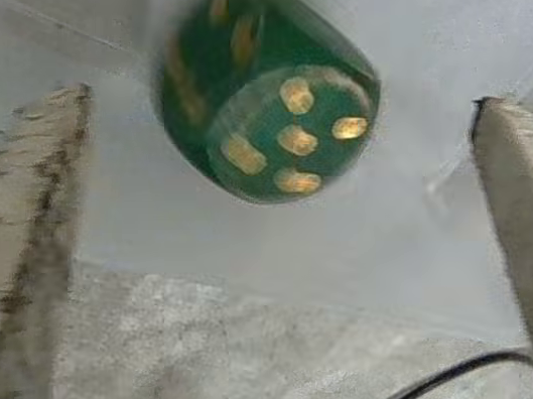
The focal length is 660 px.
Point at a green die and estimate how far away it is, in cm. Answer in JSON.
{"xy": [266, 80], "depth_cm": 17.3}
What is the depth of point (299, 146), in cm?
18.7
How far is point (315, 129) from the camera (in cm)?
18.6
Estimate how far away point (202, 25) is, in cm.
19.8
